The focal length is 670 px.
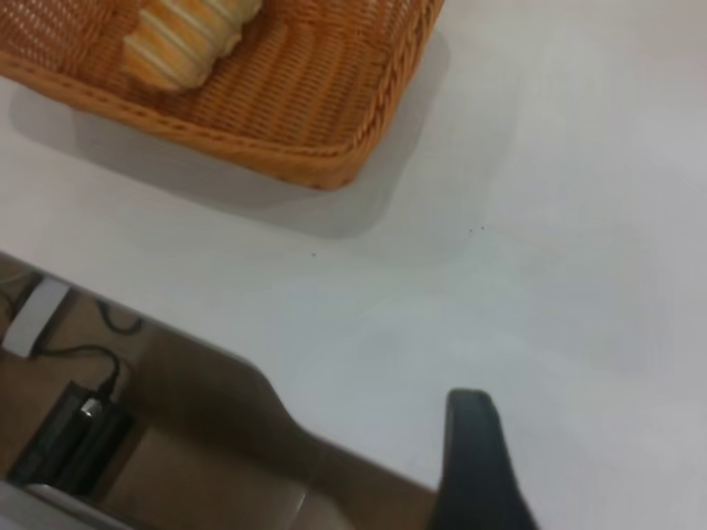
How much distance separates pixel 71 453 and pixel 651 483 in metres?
1.04

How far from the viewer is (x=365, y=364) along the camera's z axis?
42.7 cm

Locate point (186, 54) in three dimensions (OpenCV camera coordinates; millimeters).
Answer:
(-110, -146, 458)

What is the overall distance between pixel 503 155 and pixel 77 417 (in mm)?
980

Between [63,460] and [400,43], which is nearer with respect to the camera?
[400,43]

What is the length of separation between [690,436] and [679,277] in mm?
103

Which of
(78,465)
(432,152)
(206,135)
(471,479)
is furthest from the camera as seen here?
(78,465)

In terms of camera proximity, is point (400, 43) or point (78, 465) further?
point (78, 465)

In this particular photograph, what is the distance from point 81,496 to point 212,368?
308 millimetres

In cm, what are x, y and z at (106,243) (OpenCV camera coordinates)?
(-16.6, -1.8, 46.3)

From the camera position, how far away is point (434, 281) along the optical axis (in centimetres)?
44.7

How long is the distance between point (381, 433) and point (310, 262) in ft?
0.40

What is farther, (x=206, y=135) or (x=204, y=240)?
(x=204, y=240)

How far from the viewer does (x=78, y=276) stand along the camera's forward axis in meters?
0.46

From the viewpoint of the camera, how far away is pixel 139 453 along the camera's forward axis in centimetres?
121.4

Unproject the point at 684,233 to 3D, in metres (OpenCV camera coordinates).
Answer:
(0.226, -0.024, 0.456)

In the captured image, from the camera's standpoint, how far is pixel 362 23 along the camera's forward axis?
0.50 meters

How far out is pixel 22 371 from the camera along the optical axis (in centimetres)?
127.7

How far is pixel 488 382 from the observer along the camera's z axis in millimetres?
422

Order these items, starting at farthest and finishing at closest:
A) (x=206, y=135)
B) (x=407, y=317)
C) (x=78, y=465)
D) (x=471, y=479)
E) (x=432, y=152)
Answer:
(x=78, y=465) → (x=432, y=152) → (x=407, y=317) → (x=206, y=135) → (x=471, y=479)

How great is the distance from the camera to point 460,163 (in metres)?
0.48

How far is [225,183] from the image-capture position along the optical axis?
0.48m

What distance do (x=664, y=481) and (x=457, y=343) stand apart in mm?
143
